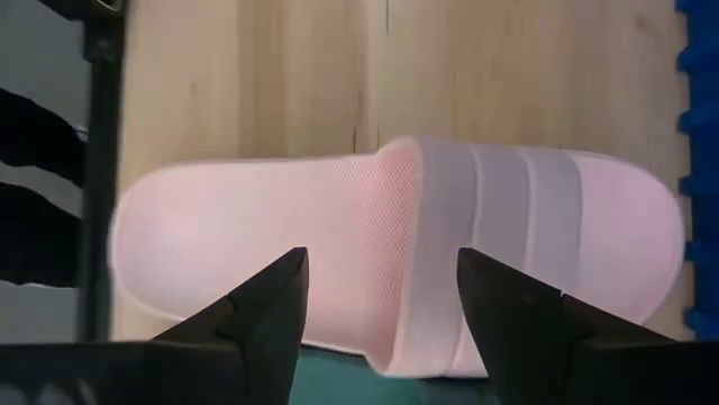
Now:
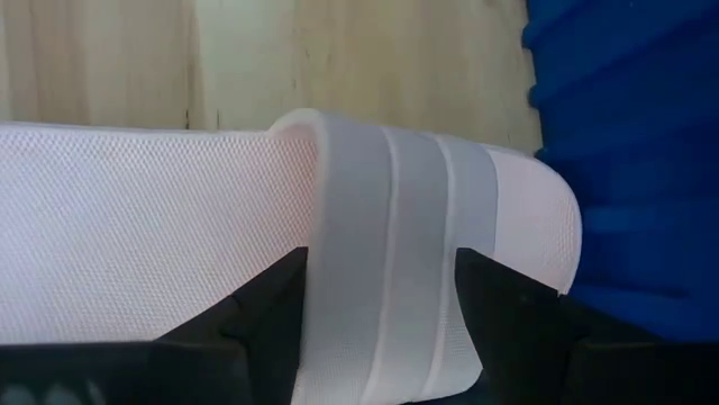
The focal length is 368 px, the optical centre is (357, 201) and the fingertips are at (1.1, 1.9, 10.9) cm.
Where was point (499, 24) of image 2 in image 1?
[651, 47]
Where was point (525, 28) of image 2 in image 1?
[682, 52]
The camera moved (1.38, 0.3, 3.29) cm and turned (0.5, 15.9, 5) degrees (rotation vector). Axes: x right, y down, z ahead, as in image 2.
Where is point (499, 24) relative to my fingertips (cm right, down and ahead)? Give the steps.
Same point in image 1: (651, 47)
Lens distortion: small
Corrected for the turn = (651, 47) rotated by (-0.5, -15.9, -5) degrees = (499, 56)
Shift in y = 56 - 24 = 32 px
Pixels from centre = 56 - 201 = -145 px
Depth = (focal length * move down - pixels from centre * move ahead) / shift = (368 * 0.3 - (-145) * 3.29) / 32 = (110.4 - (-477.05)) / 32 = 587.45 / 32 = 18.4 cm
Right of the camera: about 7.2 cm
Down from the camera: about -8.9 cm
From the fingertips = (right, down, depth) - fingertips = (7.2, -8.9, 18.4) - (1.1, 1.9, 10.9) = (6.1, -10.8, 7.5) cm
Between the fingers? no
